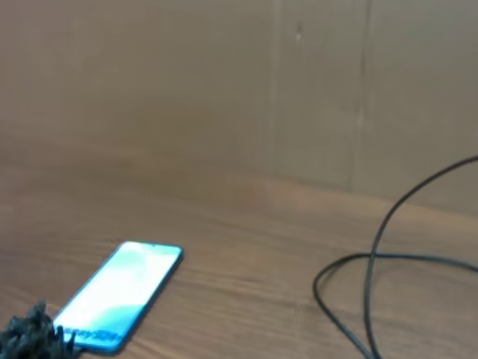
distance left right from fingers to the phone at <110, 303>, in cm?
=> 17.5 centimeters to the left
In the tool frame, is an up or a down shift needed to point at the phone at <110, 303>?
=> down
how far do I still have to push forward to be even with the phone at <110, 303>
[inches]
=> about 10.3 inches
